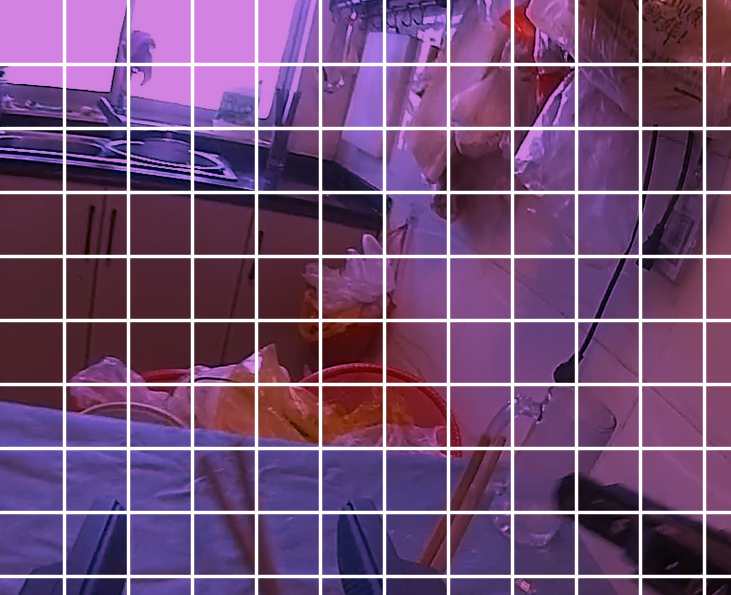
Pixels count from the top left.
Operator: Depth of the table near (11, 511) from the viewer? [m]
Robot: 0.37 m.
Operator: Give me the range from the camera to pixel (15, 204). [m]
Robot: 1.22 m.
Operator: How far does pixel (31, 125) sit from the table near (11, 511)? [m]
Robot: 1.62 m.
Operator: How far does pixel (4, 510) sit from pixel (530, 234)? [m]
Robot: 0.86 m.
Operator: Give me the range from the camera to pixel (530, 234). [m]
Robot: 0.97 m.
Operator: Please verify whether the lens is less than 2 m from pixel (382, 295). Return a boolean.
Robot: True
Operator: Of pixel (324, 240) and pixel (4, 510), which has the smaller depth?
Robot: Pixel (4, 510).
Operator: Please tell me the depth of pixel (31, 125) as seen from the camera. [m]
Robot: 1.60 m.
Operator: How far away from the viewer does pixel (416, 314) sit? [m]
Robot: 1.31 m.
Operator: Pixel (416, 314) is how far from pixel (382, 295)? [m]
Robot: 0.11 m.
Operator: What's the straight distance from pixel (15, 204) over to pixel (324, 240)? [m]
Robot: 0.78 m.
